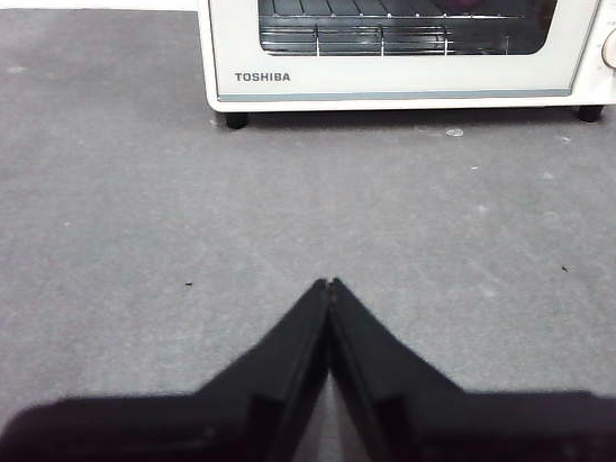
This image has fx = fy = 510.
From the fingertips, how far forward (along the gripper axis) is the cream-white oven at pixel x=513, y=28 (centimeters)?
30.8 cm.
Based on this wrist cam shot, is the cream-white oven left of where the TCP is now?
No.
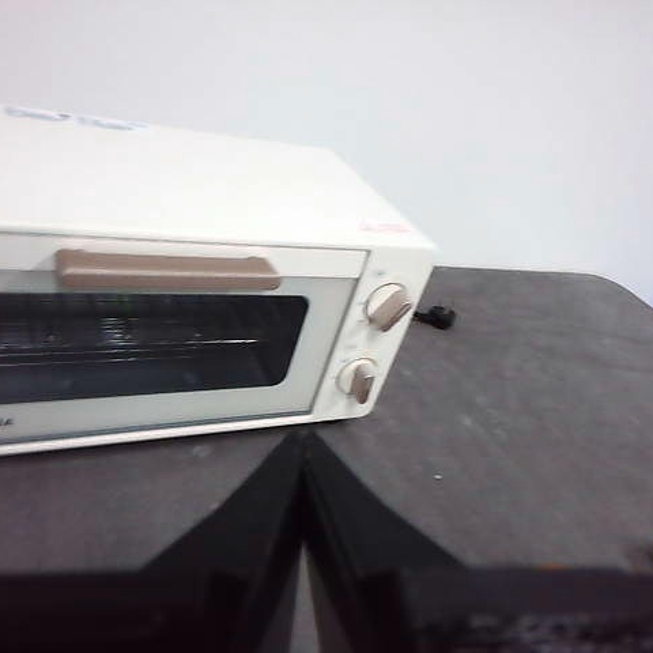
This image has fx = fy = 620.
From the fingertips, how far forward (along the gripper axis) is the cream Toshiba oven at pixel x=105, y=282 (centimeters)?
23.5 cm.
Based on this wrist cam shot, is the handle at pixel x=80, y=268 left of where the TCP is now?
Yes.
